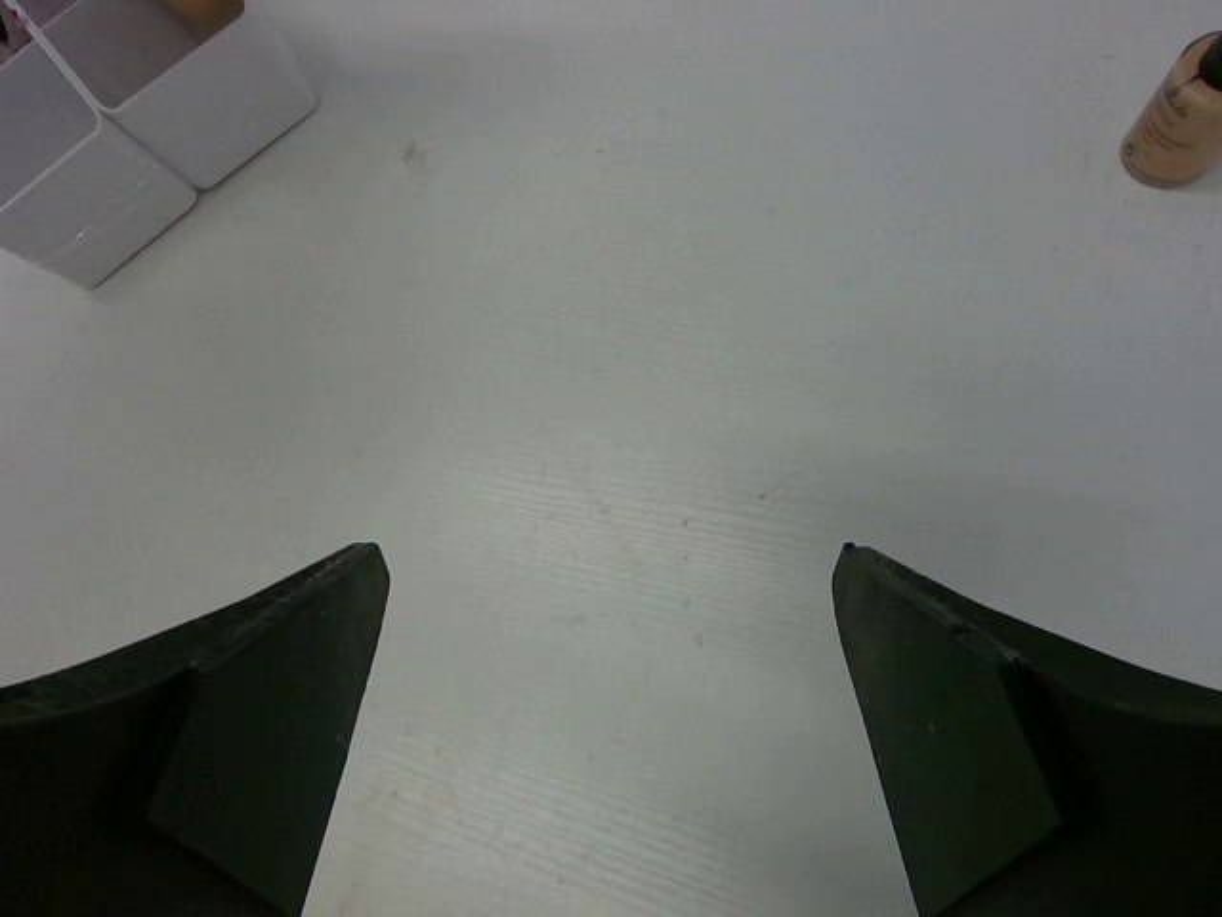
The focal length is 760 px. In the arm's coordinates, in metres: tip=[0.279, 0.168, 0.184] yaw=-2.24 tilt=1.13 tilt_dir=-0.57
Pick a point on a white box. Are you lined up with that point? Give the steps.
White box: at (86, 199)
Going straight down, the gripper lands at: (700, 615)
Offset right in the picture ≈ -0.316 m
Offset up in the picture ≈ 0.219 m
Picture right, in the arm's axes = (cos(yaw), sin(yaw)) = (cos(-2.24), sin(-2.24)) = (-0.620, -0.784)
Picture up, in the arm's axes = (-sin(yaw), cos(yaw)) = (0.784, -0.620)
Move = offset right × picture right + offset up × picture up = -0.316 × (-0.620, -0.784) + 0.219 × (0.784, -0.620) = (0.368, 0.112) m
Target = tip + move = (0.279, 0.168) + (0.368, 0.112) = (0.647, 0.280) m
Length of the move = √(0.368² + 0.112²) = 0.385 m
Lined up (within 0.02 m)? 0.385 ≥ 0.02, so no
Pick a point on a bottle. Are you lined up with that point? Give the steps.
Bottle: at (1173, 144)
Going straight down, the gripper lands at: (700, 615)
Offset right in the picture ≈ 0.203 m
Offset up in the picture ≈ 0.186 m
Picture right, in the arm's axes = (cos(yaw), sin(yaw)) = (cos(-2.24), sin(-2.24)) = (-0.620, -0.784)
Picture up, in the arm's axes = (-sin(yaw), cos(yaw)) = (0.784, -0.620)
Move = offset right × picture right + offset up × picture up = 0.203 × (-0.620, -0.784) + 0.186 × (0.784, -0.620) = (0.020, -0.274) m
Target = tip + move = (0.279, 0.168) + (0.020, -0.274) = (0.299, -0.106) m
Length of the move = √(0.020² + (-0.274)²) = 0.275 m
Lined up (within 0.02 m)? 0.275 ≥ 0.02, so no
